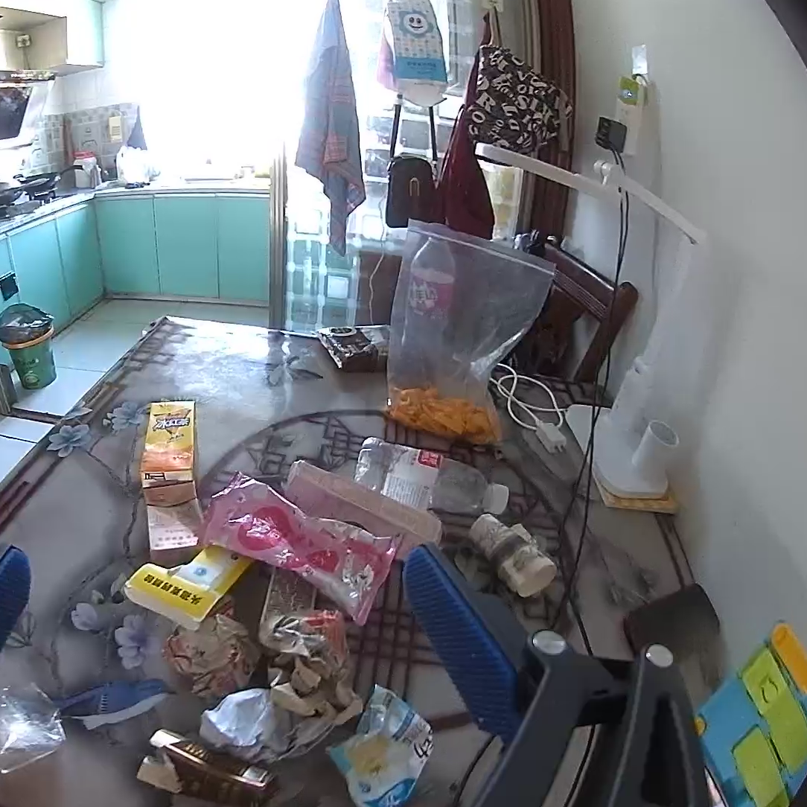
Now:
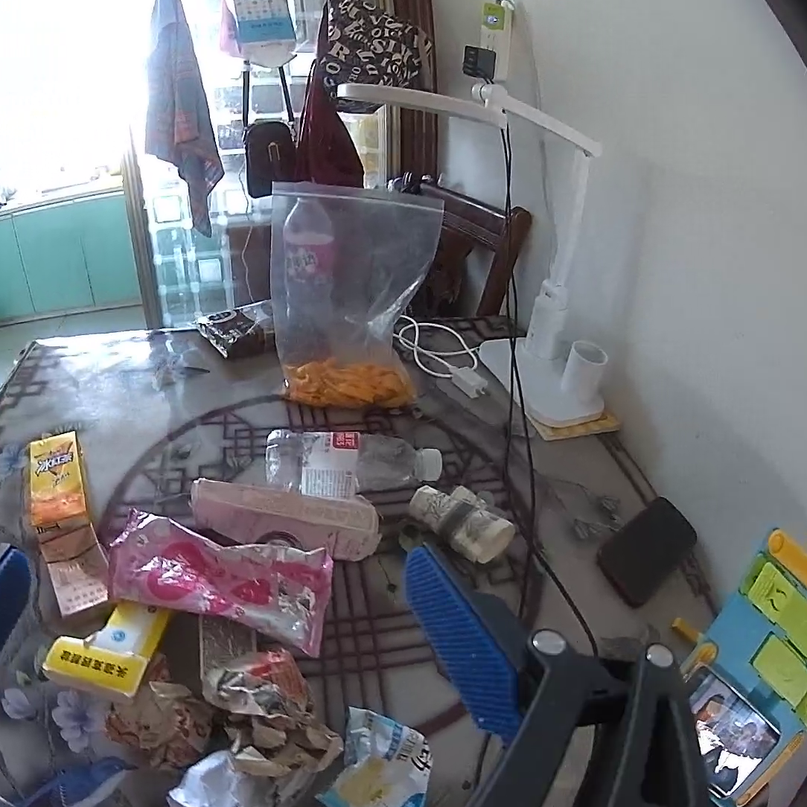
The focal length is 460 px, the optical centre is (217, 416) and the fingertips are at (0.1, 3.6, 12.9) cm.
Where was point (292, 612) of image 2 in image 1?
[352, 584]
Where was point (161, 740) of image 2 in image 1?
[211, 668]
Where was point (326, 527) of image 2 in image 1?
[396, 527]
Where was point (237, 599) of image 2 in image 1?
[309, 562]
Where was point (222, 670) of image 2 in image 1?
[281, 616]
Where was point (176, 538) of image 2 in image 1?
[270, 502]
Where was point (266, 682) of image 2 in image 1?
[316, 632]
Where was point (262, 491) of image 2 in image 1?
[350, 484]
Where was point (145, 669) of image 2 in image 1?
[215, 604]
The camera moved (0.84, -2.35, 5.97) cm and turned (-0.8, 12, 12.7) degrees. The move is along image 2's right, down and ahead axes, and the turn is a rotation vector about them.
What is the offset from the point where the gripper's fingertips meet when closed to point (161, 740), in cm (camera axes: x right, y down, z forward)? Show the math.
Same point in image 1: (211, 668)
Lens distortion: too large to triangulate
Depth ≈ 23.3 cm
Right of the camera ≈ -3.5 cm
Down from the camera ≈ 20.2 cm
Offset = (right, down, depth) - fingertips = (-3.5, 20.2, 23.3) - (0.1, 3.6, 12.9) = (-3.6, 16.6, 10.4) cm
Between the fingers? no
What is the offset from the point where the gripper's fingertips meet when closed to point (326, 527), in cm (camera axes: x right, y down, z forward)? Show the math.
Same point in image 1: (396, 527)
Lens distortion: small
With the camera's turn undone = (396, 527) rotated by (0.8, -12, -12.7) degrees = (310, 485)
Parallax in y = 485 - 527 = -42 px
Pixels from centre = 485 - 416 = 69 px
Depth = (focal length * move down - pixels from centre * move ahead) / parallax = (460 * (-2.35) - 69 * 5.97) / (-42) = (-1081 - 411.93) / (-42) = -1492.93 / (-42) = 35.5 cm
Right of the camera ≈ 8.8 cm
Down from the camera ≈ 8.9 cm
Offset = (right, down, depth) - fingertips = (8.8, 8.9, 35.5) - (0.1, 3.6, 12.9) = (8.7, 5.3, 22.6) cm
Between the fingers? no
